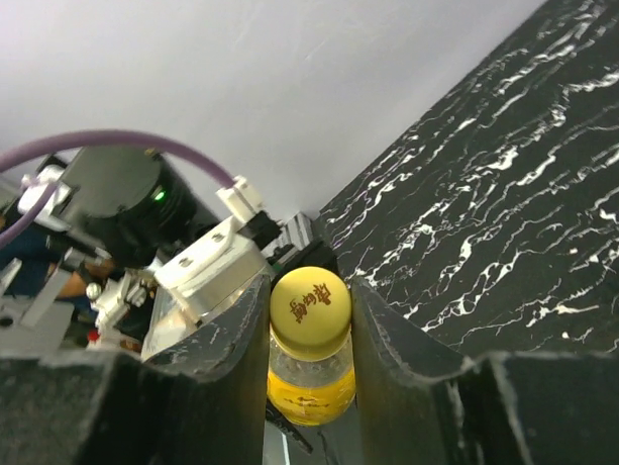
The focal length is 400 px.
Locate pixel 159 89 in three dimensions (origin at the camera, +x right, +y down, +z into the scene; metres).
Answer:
(-0.257, -0.244, 0.680)

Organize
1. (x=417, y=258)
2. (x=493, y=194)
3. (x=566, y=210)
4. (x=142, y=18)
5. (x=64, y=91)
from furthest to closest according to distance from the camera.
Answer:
(x=64, y=91) → (x=142, y=18) → (x=417, y=258) → (x=493, y=194) → (x=566, y=210)

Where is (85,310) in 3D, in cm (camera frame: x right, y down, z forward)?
(-89.7, 31.3, 159.0)

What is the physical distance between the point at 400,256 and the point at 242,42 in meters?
0.43

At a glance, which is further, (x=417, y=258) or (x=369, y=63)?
(x=369, y=63)

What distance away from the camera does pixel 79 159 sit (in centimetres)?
24.0

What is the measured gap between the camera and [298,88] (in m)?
0.71

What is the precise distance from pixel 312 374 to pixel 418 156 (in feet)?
1.87

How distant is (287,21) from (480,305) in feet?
1.73

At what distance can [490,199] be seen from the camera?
50.8cm

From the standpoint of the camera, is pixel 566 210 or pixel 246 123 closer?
pixel 566 210

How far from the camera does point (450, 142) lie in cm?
62.8

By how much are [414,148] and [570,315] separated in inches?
15.78

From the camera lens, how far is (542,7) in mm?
644

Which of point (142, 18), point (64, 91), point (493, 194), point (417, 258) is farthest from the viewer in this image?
point (64, 91)

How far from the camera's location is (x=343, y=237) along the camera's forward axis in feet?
2.29

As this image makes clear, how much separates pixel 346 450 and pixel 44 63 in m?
0.72

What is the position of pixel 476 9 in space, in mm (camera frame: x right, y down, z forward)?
(290, -388, 676)

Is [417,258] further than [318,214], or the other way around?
[318,214]

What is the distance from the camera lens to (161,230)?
0.25 m

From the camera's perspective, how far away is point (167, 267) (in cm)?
20.1

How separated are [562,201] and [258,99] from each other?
51.1 centimetres

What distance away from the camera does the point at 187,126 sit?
2.369ft
